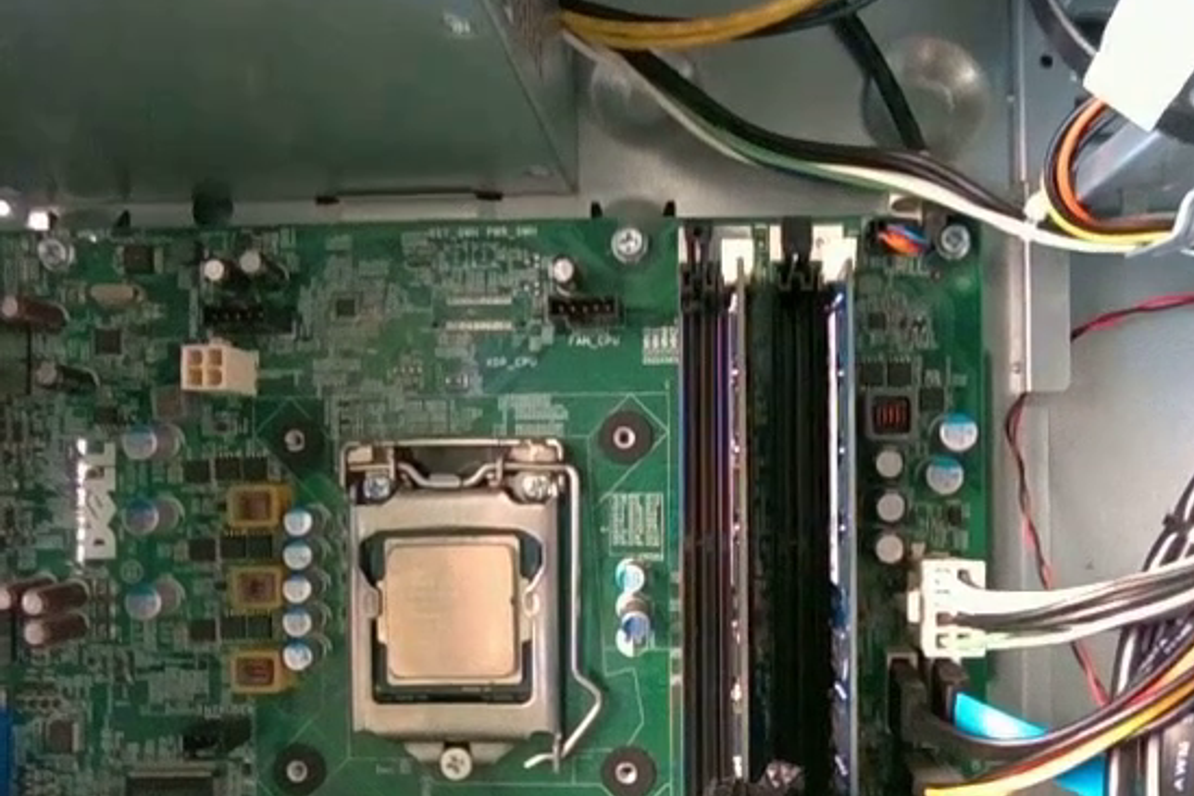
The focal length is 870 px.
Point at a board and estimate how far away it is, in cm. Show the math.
Location: (388, 333)
Endpoints: (89, 596), (674, 589)
Size in pixels = sqrt((674 - 89)^2 + (596 - 589)^2) = 585 px
Real size: about 13.5 cm
Distance from the camera = focal length * real size / size in pixels = 870 * 13.5 / 585 = 20.1 cm
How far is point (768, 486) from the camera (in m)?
0.19
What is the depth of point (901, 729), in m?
0.17
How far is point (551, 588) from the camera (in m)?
0.19
